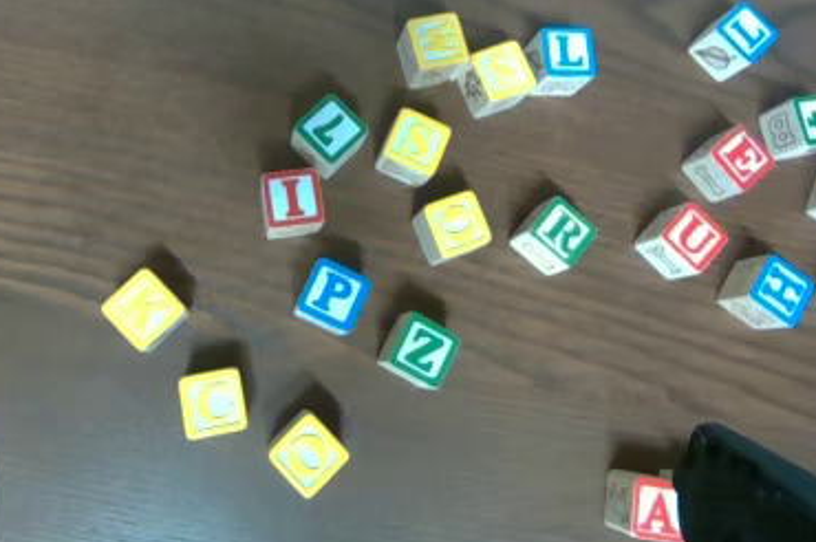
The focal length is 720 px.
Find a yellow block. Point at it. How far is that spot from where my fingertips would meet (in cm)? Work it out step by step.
Where the fingertips would meet: pixel (320, 467), depth: about 9.5 cm
Yellow block: pixel (142, 309), depth: about 35.2 cm
Forward = object depth - fingertip depth = 35.2 - 9.5 = 25.7 cm
Right of the fingertips: about -9.0 cm
Down from the fingertips: about 1.3 cm
Distance = sqrt(forward^2 + right^2 + down^2) = sqrt(25.7^2 + (-9.0)^2 + 1.3^2) = 27.3 cm
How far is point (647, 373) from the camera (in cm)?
40.6
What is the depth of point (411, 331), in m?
0.365
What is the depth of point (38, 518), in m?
0.356
